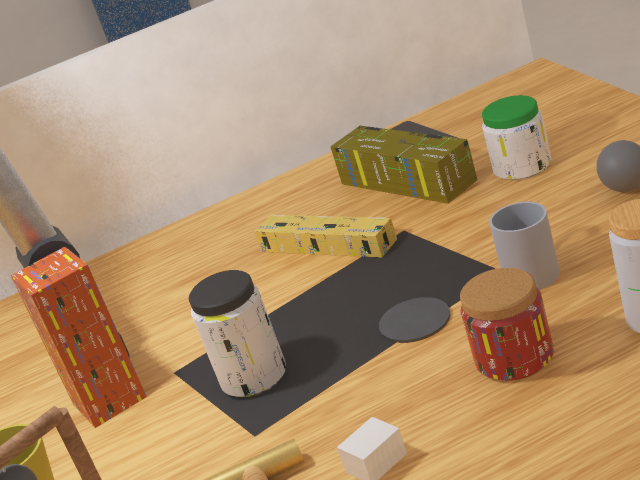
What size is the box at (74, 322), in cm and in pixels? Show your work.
Real size ~ 20.6 cm
Edges: (43, 258), (118, 413)
Apparent size = sqrt((118 - 43)**2 + (413 - 258)**2) = 172 px
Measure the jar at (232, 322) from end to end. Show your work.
Real size ~ 14.6 cm
Edges: (214, 274), (259, 393)
Apparent size = sqrt((259 - 214)**2 + (393 - 274)**2) = 127 px
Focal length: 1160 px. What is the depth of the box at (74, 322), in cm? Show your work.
Distance from the camera = focal length * real size / apparent size = 1160 * 20.6 / 172 = 138.9 cm
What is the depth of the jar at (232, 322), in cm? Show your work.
Distance from the camera = focal length * real size / apparent size = 1160 * 14.6 / 127 = 133.4 cm
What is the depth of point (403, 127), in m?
1.859
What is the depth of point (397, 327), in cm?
137.3
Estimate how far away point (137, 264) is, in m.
1.727
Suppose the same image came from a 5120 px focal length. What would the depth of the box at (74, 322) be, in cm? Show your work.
Distance from the camera = focal length * real size / apparent size = 5120 * 20.6 / 172 = 613.2 cm
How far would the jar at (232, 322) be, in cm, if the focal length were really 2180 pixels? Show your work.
Distance from the camera = focal length * real size / apparent size = 2180 * 14.6 / 127 = 250.6 cm
